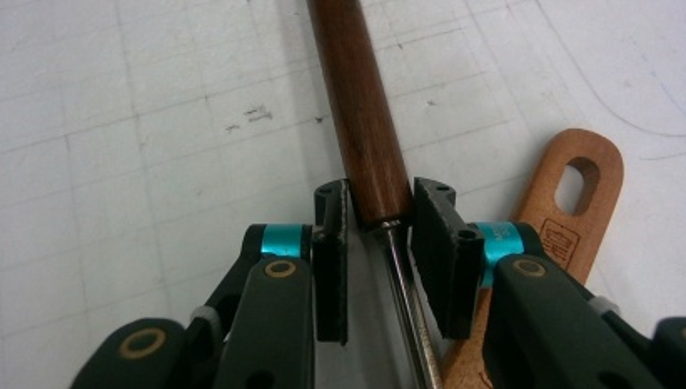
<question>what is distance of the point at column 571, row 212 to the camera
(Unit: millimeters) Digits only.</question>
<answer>112</answer>
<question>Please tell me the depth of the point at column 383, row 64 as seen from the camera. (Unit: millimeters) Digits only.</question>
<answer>128</answer>
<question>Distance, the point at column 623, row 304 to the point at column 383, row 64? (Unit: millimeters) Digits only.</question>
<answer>107</answer>
